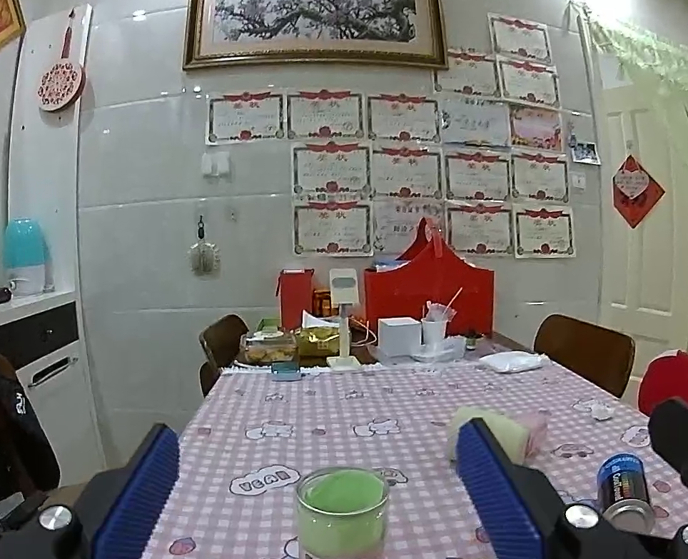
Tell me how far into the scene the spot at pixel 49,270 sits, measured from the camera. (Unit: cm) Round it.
142 cm

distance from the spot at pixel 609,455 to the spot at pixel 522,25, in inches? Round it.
66 in

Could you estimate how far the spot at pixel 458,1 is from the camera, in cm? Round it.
149 cm

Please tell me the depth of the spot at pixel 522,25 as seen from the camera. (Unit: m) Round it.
1.52 m

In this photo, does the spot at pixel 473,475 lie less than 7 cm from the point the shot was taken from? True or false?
False

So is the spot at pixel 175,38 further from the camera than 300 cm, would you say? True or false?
False

